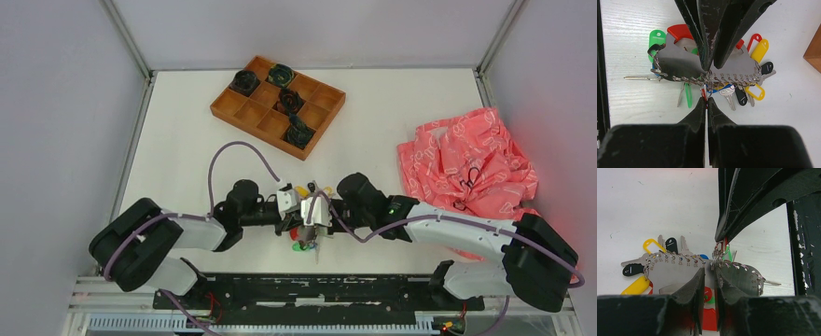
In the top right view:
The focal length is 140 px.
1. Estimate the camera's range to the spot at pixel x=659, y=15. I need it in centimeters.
18.2 cm
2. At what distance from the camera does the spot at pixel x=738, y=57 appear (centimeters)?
19.0 cm
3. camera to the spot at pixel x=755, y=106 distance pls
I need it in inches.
9.6 in
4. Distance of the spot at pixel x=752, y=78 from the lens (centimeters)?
18.7 cm
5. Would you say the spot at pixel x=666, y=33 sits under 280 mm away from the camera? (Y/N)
Y
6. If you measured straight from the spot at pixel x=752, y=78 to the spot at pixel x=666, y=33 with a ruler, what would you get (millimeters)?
133 mm
